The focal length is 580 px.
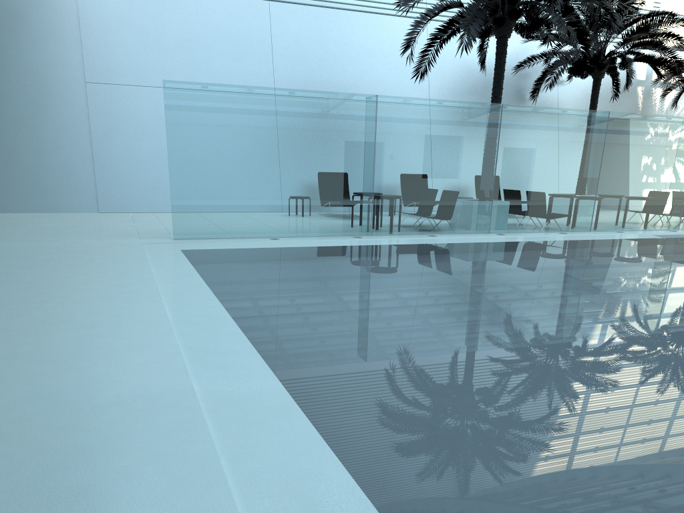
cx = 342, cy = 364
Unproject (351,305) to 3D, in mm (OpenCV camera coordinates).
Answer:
(97, -634, 6233)

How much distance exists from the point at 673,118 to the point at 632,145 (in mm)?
1265

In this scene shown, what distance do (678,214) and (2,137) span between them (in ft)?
55.9

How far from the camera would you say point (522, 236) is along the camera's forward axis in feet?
42.0

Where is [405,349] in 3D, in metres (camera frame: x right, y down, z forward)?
(0.52, -0.12, 4.79)

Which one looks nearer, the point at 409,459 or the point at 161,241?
the point at 409,459

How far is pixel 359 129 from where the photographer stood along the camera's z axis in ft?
36.7

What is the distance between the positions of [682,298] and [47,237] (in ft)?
33.3

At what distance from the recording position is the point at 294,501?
2568mm

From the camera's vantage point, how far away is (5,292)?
20.3 feet

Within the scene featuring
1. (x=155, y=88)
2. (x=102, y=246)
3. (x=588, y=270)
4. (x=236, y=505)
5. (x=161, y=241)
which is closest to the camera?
(x=236, y=505)

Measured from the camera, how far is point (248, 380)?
13.1 feet

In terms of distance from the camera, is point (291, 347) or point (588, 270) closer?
point (291, 347)

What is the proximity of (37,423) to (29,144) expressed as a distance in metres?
14.4

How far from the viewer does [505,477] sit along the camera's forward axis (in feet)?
9.36

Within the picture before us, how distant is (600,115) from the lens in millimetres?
12975

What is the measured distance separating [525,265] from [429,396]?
19.7ft

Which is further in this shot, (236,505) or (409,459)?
(409,459)

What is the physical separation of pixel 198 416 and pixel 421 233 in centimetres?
985

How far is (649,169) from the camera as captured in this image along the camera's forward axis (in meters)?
13.9

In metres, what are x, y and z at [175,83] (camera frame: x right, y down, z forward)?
(-2.82, -4.77, 9.86)

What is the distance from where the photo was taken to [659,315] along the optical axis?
6149mm

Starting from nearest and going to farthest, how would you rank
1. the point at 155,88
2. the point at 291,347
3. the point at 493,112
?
the point at 291,347 < the point at 493,112 < the point at 155,88
